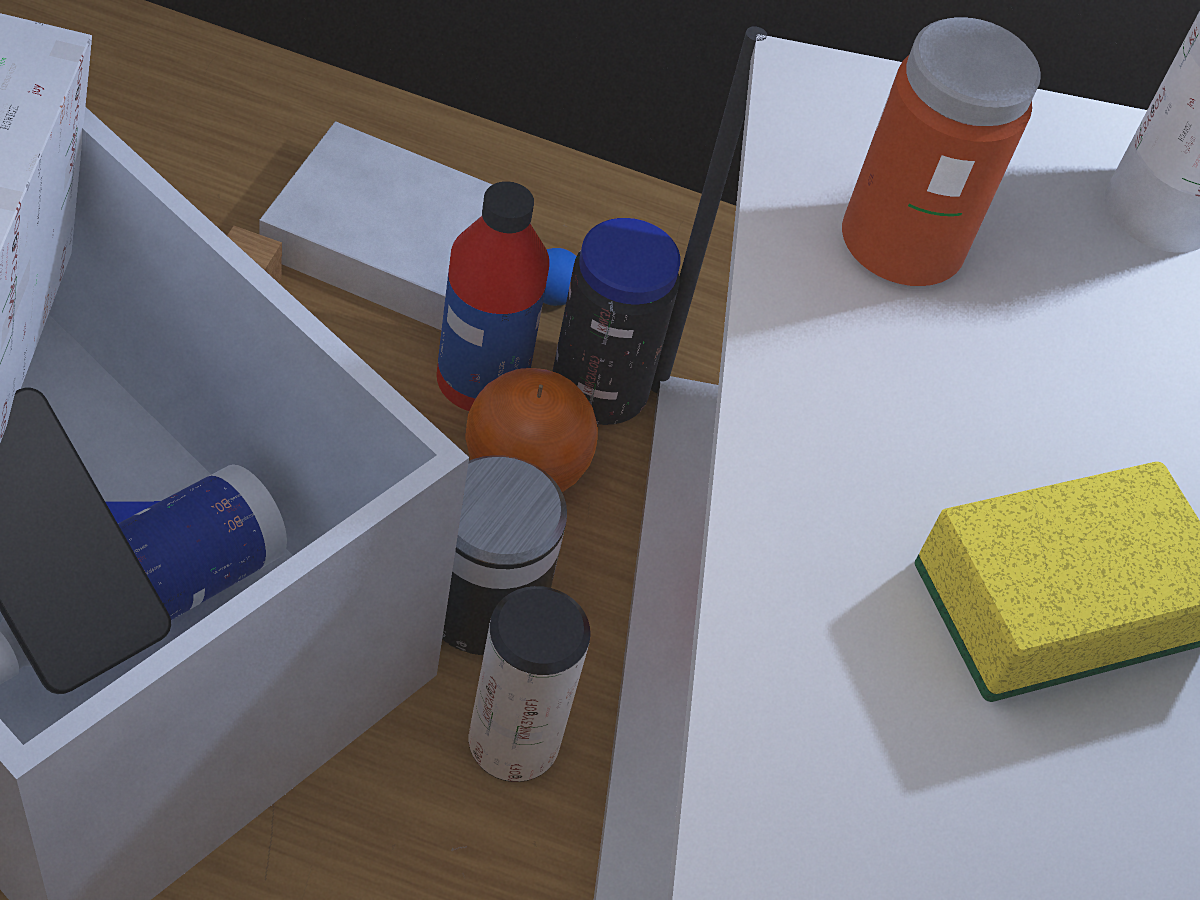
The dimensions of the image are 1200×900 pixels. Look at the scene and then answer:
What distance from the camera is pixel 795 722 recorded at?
0.711m

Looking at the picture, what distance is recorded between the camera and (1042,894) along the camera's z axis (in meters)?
0.682

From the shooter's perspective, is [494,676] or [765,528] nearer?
[765,528]

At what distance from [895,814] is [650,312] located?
18.12 inches

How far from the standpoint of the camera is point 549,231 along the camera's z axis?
1.274 m

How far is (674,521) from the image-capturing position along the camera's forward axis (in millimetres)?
1124

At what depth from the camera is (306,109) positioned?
4.302 feet

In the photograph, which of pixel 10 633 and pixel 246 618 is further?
pixel 10 633

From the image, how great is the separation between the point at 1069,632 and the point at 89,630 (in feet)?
1.635

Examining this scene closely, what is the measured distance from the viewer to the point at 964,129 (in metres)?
0.778

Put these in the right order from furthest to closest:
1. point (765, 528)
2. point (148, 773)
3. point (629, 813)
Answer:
point (629, 813) → point (148, 773) → point (765, 528)

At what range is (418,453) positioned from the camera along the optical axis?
88.6 centimetres

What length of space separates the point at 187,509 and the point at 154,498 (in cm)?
12.1

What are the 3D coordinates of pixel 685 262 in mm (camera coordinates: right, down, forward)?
(53, -116, 1100)

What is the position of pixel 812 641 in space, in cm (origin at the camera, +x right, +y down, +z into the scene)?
(8.8, 7.9, 73.4)

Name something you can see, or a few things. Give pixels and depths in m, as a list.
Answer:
- bottle (492, 296): 1.075 m

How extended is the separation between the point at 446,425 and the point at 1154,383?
479 millimetres

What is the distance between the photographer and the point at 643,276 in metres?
1.075
